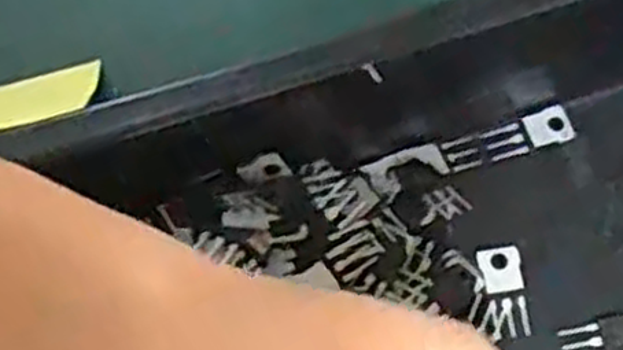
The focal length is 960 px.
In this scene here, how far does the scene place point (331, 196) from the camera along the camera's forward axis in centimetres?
35.4

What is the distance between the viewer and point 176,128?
32.6cm

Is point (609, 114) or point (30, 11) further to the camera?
point (30, 11)

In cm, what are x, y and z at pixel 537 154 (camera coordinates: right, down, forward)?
(9.0, -0.8, 38.0)

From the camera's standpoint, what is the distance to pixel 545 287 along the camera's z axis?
35.9 centimetres

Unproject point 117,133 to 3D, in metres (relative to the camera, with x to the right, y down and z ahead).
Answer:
(-0.064, -0.014, 0.322)

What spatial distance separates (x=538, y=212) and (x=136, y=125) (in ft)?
0.515

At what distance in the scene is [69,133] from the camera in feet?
1.056

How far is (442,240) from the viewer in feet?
1.182

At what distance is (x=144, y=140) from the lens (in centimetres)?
32.5

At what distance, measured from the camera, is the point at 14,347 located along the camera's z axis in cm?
24.9

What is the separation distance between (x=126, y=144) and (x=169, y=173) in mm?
21

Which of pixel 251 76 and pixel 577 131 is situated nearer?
pixel 251 76

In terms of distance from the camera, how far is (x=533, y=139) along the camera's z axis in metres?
0.381

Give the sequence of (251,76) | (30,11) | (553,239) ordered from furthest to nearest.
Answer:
(30,11) → (553,239) → (251,76)

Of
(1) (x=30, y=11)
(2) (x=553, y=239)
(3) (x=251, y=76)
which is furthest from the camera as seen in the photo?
(1) (x=30, y=11)

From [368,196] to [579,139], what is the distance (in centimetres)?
9.3

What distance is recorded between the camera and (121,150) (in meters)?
0.325

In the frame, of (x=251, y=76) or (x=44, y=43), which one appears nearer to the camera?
(x=251, y=76)

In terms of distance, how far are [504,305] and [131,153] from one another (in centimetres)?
14.7

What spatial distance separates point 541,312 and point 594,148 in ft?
0.236

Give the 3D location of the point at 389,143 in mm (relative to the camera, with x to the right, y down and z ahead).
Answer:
(30, -12, 377)
